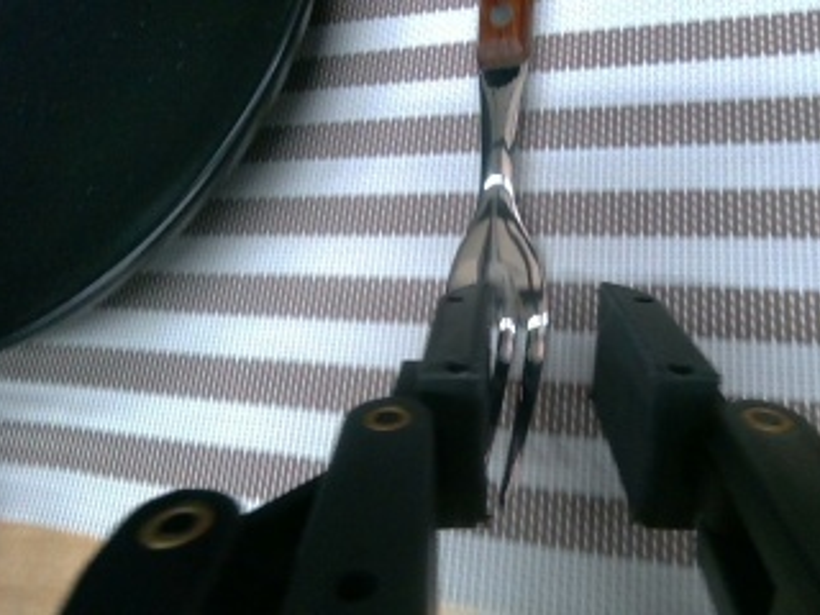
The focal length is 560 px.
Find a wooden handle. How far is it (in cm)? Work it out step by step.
Position in the image: (503, 44)
Opposite edges: (480, 34), (531, 34)
Apparent span = 531 - 480 = 51 px
Physical span ≈ 1.3 cm
Depth = focal length · physical span / apparent span = 560 · 1.3 / 51 = 14.3 cm
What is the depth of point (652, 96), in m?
0.133
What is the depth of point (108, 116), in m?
0.166
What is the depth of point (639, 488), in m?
0.079
